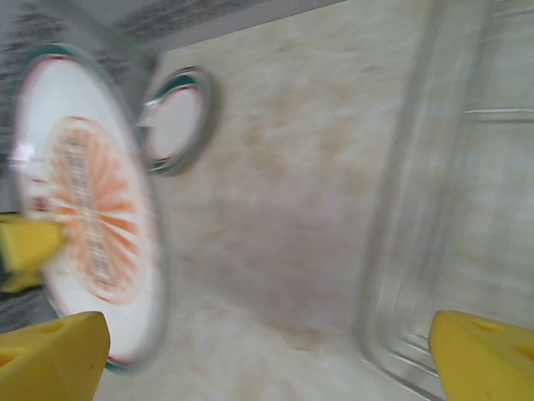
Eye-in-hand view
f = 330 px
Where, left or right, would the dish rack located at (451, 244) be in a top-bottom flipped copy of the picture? right
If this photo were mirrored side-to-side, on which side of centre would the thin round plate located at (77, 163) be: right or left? right
